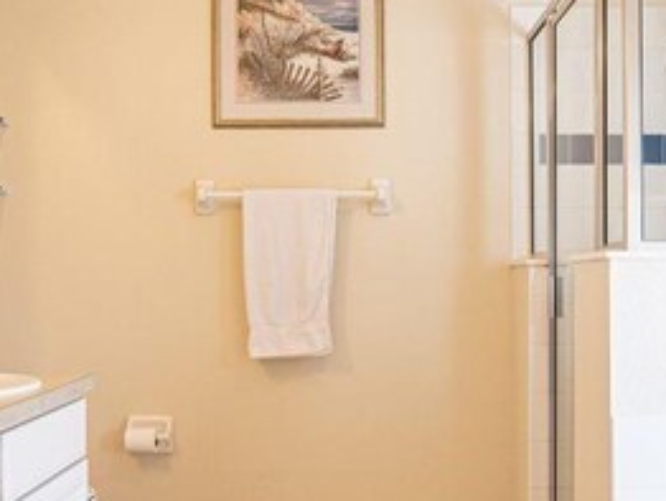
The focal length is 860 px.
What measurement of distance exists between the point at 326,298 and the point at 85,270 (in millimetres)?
809

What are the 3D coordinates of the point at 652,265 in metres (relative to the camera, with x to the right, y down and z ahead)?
(0.64, 0.03, 1.71)

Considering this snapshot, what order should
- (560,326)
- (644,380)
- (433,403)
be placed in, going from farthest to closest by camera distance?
(433,403), (560,326), (644,380)

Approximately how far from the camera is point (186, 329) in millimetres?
2870

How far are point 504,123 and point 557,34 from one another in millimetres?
434

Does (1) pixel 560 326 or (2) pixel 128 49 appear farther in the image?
(2) pixel 128 49

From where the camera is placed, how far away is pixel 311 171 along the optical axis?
2873mm

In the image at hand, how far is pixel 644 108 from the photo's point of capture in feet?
5.86

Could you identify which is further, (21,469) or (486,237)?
(486,237)

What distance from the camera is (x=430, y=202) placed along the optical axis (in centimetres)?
286

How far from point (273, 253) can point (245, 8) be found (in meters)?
0.82

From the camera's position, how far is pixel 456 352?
2.85m

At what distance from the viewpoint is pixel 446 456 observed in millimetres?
2842

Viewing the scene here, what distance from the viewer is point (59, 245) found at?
114 inches

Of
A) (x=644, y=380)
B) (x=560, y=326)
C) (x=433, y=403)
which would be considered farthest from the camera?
(x=433, y=403)

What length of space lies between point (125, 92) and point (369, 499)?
157 centimetres

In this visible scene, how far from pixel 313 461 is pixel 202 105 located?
1.24 m

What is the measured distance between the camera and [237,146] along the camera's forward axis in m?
2.88

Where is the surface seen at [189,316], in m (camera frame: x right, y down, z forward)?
(-0.47, 0.22, 2.87)

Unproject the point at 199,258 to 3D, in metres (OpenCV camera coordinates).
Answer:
(-0.44, 0.03, 2.88)

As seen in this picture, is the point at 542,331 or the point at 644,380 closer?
the point at 644,380

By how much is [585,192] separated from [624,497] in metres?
0.77

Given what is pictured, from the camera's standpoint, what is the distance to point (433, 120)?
287 cm
